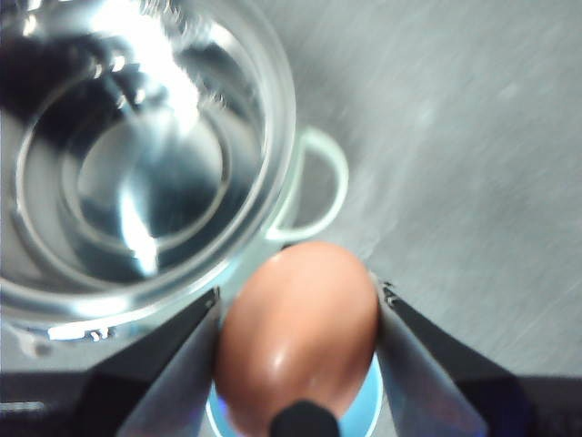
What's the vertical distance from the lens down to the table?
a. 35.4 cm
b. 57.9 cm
a. 35.4 cm
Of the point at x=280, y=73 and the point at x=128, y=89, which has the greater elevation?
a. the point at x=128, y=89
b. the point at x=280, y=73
b. the point at x=280, y=73
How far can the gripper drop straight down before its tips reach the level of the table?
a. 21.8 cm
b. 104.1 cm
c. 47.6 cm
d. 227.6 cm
a. 21.8 cm
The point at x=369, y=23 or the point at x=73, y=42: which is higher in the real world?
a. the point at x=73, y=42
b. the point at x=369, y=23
a. the point at x=73, y=42
